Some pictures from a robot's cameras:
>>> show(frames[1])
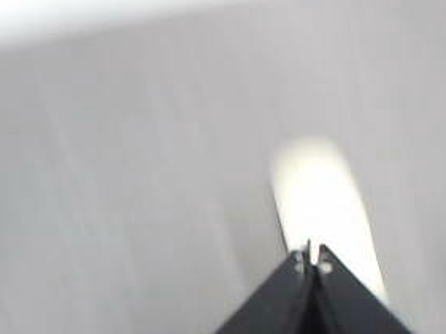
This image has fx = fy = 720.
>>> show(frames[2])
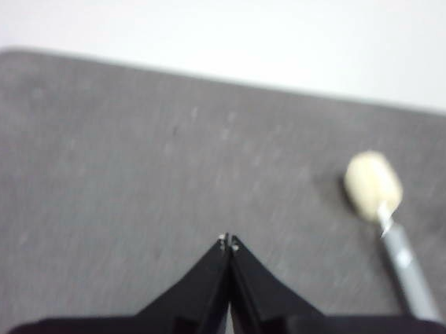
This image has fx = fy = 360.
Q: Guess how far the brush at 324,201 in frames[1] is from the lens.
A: It's about 46.0 cm away.
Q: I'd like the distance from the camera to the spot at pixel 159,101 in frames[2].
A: That's 62.4 cm.
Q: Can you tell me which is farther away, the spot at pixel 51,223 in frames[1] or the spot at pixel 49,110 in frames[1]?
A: the spot at pixel 49,110 in frames[1]
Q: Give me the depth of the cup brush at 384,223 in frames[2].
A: It's 38.8 cm away.
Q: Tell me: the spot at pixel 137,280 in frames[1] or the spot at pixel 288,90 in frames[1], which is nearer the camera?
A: Going with the spot at pixel 137,280 in frames[1].
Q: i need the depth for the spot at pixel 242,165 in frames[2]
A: 47.9 cm.
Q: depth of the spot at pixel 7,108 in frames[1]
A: 64.2 cm from the camera.
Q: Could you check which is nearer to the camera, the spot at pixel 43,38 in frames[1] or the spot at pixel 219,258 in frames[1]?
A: The nearer one is the spot at pixel 219,258 in frames[1].
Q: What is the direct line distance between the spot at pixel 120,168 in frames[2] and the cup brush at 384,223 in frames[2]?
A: Roughly 30.5 cm.
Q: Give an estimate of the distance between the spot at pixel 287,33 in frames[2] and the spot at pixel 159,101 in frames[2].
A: It comes to 28.5 cm.
